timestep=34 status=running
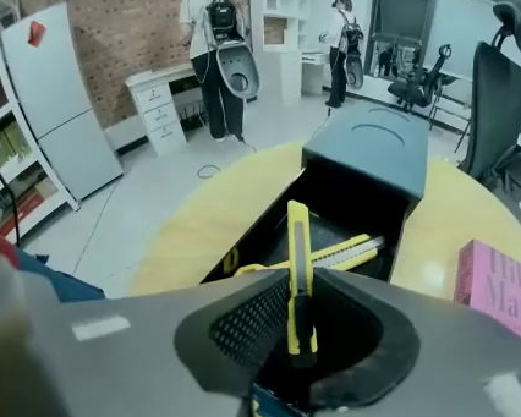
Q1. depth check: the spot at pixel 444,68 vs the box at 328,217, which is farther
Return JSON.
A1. {"answer": "spot at pixel 444,68"}

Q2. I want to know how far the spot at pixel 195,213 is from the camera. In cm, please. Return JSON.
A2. {"answer_cm": 26.6}

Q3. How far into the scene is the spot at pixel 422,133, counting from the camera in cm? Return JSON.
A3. {"answer_cm": 22.1}

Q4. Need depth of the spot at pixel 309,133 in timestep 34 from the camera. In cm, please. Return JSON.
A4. {"answer_cm": 176.7}

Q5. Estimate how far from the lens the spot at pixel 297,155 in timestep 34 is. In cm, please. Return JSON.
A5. {"answer_cm": 31.7}

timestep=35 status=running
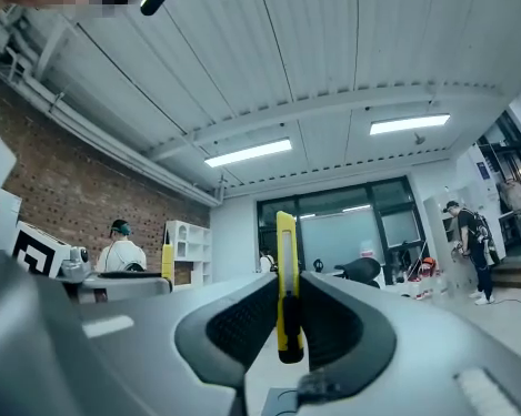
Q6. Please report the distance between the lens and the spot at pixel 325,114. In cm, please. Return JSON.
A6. {"answer_cm": 180.6}

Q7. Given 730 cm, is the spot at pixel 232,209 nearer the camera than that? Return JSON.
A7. {"answer": true}

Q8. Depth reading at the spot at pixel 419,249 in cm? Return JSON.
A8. {"answer_cm": 241.4}

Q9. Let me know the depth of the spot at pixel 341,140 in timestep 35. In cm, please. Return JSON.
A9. {"answer_cm": 227.7}

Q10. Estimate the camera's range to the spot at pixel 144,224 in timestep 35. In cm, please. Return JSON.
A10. {"answer_cm": 242.9}

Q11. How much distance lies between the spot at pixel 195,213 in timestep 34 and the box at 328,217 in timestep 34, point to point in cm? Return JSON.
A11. {"answer_cm": 18.6}

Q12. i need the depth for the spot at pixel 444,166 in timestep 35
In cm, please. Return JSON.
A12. {"answer_cm": 217.7}

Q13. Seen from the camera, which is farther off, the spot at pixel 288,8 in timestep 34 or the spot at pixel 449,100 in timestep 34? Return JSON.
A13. {"answer": "spot at pixel 288,8 in timestep 34"}

